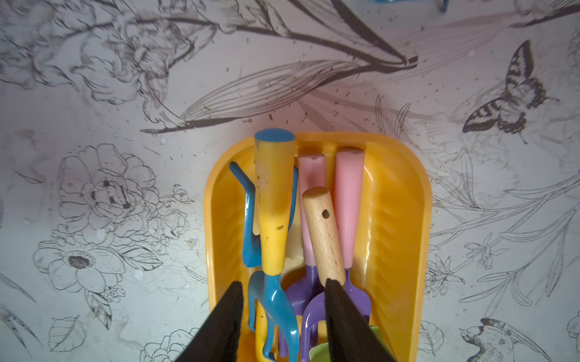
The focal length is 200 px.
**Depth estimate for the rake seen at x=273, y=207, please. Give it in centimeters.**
13.1

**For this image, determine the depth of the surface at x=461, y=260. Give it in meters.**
0.223

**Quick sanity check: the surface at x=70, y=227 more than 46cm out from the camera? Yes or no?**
No

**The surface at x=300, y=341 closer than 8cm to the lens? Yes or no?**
No

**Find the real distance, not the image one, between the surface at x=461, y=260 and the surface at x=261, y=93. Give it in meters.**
0.270

